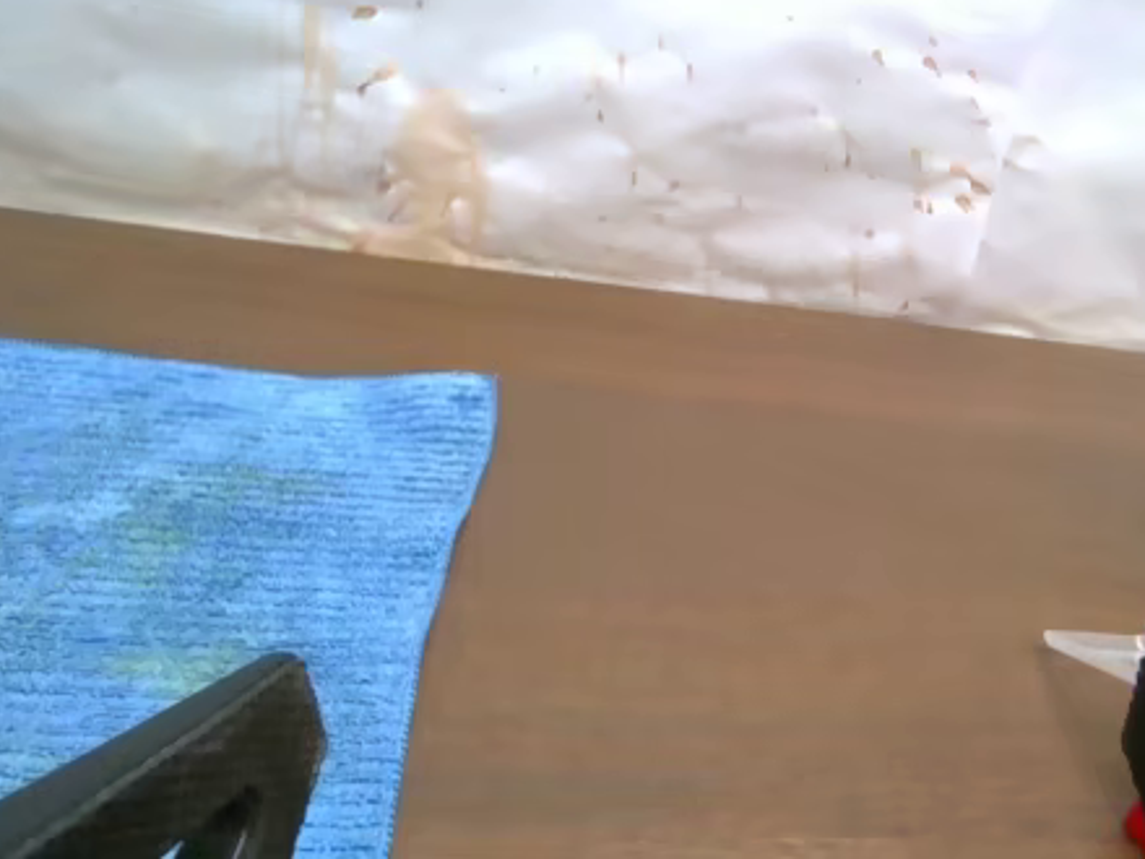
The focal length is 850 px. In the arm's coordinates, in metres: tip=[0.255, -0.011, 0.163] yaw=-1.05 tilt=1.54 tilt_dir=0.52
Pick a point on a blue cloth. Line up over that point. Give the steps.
Blue cloth: pixel (167, 519)
Where the gripper would land: below the picture
Offset right in the picture ≈ -0.205 m
Offset up in the picture ≈ 0.191 m
Picture right, in the arm's axes = (cos(yaw), sin(yaw)) = (cos(-1.05), sin(-1.05)) = (0.498, -0.867)
Picture up, in the arm's axes = (-sin(yaw), cos(yaw)) = (0.867, 0.498)
Move = offset right × picture right + offset up × picture up = -0.205 × (0.498, -0.867) + 0.191 × (0.867, 0.498) = (0.064, 0.273) m
Target = tip + move = (0.255, -0.011) + (0.064, 0.273) = (0.319, 0.262) m
Length of the move = √(0.064² + 0.273²) = 0.280 m
Lined up before the move (within 0.02 m)? 0.280 ≥ 0.02, so no
